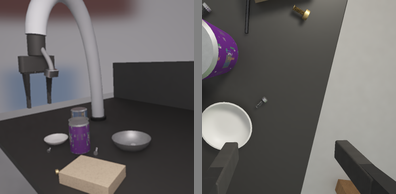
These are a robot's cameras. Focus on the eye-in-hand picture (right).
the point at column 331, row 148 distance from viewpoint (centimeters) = 132
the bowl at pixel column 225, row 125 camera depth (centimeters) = 28
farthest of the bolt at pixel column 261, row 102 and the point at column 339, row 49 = point at column 339, row 49
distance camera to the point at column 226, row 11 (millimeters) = 237
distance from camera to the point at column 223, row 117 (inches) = 11
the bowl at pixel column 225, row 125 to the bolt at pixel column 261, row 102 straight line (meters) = 0.09
